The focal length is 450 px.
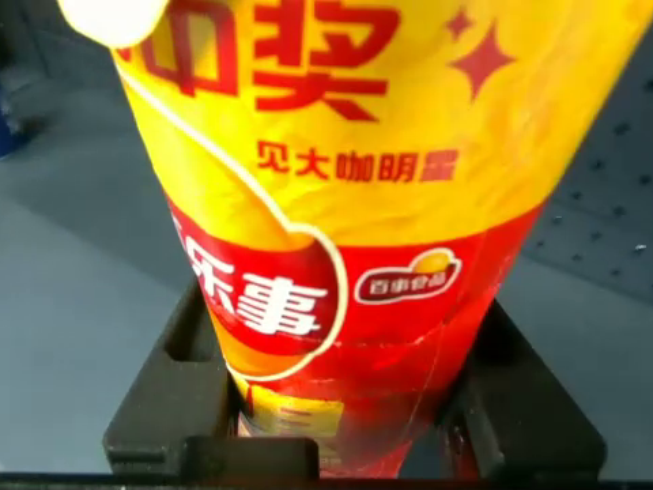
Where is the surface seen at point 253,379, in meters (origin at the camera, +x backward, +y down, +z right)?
(-0.077, 0.023, -0.012)

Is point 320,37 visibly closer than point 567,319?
Yes

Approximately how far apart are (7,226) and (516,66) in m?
0.386

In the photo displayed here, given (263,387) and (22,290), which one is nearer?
(263,387)

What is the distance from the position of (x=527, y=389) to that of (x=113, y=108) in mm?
476

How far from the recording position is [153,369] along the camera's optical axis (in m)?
0.082

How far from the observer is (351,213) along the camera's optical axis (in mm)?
51

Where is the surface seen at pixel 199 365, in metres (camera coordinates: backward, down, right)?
(-0.084, 0.023, -0.024)

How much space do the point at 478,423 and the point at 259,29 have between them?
0.073 meters

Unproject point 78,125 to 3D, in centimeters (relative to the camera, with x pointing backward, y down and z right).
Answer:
(-42.2, -11.6, -24.1)

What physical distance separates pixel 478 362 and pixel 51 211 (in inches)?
14.07

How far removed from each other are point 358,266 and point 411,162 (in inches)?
0.60

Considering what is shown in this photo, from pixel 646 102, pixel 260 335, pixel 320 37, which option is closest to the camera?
pixel 320 37

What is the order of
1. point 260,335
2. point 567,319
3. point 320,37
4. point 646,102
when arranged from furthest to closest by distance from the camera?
1. point 567,319
2. point 646,102
3. point 260,335
4. point 320,37

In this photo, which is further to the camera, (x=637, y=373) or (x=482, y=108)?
(x=637, y=373)

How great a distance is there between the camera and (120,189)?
0.368m

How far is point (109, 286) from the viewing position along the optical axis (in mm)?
301

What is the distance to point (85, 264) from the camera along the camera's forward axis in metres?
0.312

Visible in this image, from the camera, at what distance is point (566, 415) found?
0.264 feet

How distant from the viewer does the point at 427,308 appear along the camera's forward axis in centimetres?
6.4

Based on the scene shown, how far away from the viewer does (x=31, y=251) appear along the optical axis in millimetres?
314

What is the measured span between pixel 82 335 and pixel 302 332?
261 millimetres

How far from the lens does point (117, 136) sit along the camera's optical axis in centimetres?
41.7
